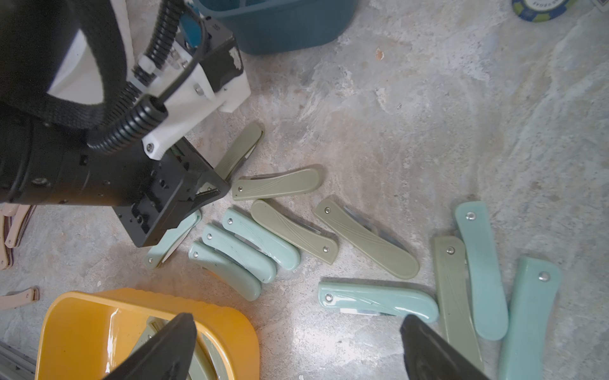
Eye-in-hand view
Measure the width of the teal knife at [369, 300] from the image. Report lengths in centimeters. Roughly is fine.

2

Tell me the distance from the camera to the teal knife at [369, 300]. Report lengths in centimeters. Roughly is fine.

18

